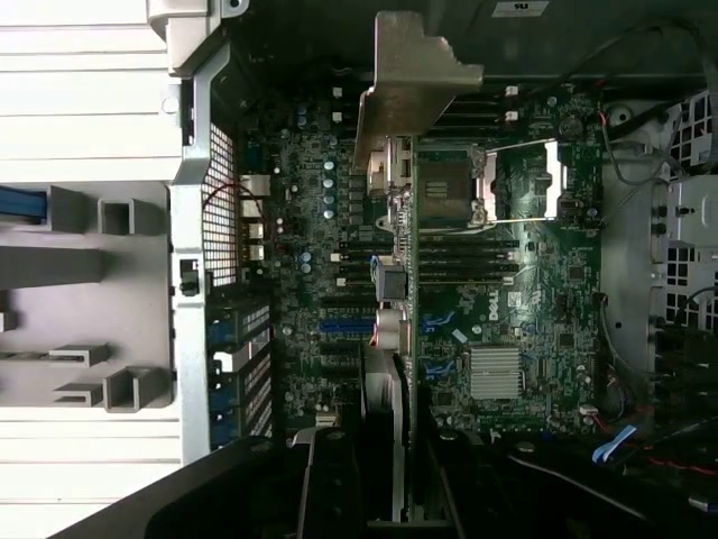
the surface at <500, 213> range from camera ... 37.1 cm
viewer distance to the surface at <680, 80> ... 36.7 cm
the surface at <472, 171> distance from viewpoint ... 37.5 cm
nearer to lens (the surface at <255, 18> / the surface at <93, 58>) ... the surface at <255, 18>
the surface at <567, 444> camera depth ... 37.8 cm
